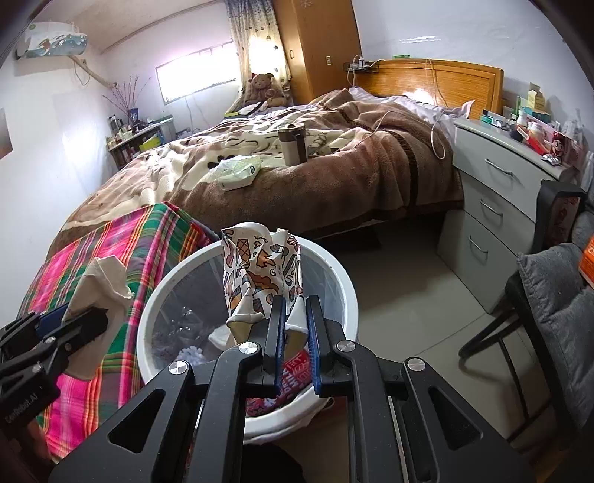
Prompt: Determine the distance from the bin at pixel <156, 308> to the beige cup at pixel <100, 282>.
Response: 5.8 inches.

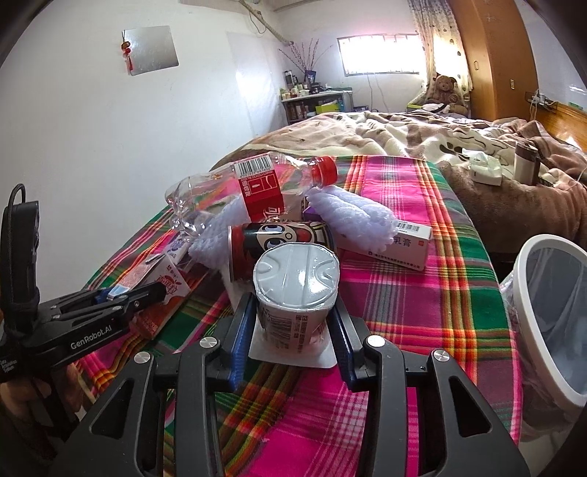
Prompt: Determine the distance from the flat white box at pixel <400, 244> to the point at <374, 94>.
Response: 106.0 inches.

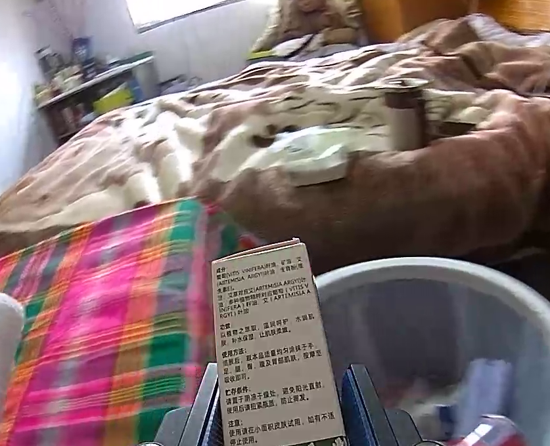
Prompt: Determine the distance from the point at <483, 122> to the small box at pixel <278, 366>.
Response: 30.7 inches.

